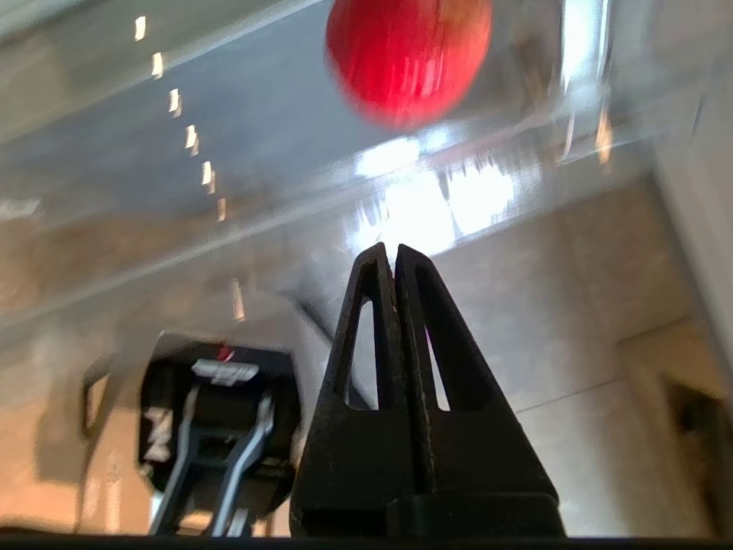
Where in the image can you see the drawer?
(89, 153)

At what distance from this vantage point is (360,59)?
22.0 centimetres

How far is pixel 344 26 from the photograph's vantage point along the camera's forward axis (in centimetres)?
22.4

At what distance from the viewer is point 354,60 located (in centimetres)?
22.2

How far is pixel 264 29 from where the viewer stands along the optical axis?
34.8 centimetres

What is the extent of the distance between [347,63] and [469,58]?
0.185ft

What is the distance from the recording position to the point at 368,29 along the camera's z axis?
0.216m

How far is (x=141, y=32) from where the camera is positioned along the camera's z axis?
35.2 centimetres

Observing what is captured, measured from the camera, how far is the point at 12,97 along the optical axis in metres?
0.360

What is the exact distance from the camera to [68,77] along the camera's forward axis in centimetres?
35.8

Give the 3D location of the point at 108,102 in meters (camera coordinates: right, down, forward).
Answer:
(-0.193, -0.129, 0.359)

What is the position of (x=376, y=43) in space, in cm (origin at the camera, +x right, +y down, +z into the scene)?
(0.4, -10.2, 21.6)
